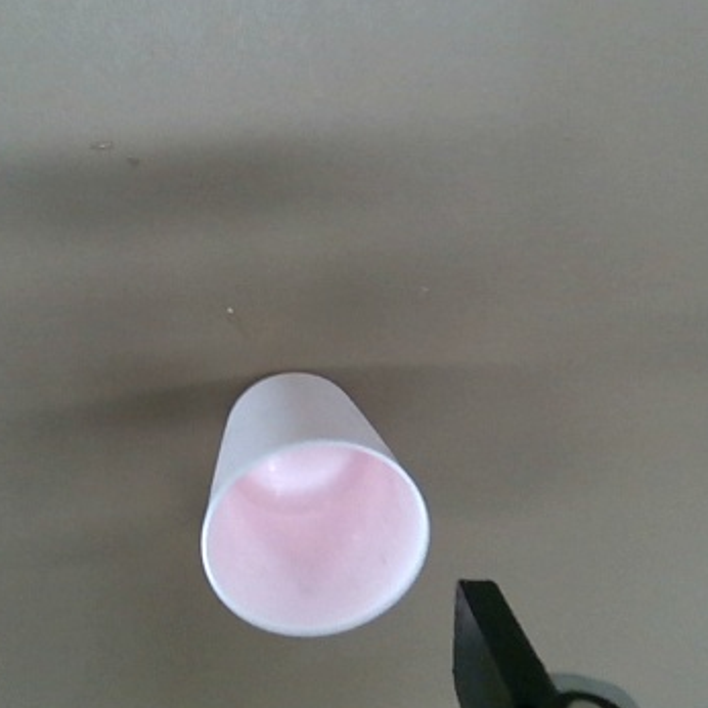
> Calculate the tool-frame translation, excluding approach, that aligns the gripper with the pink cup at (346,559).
Right 3.8 cm, then down 5.0 cm.
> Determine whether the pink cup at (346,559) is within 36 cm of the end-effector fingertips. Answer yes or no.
Yes.
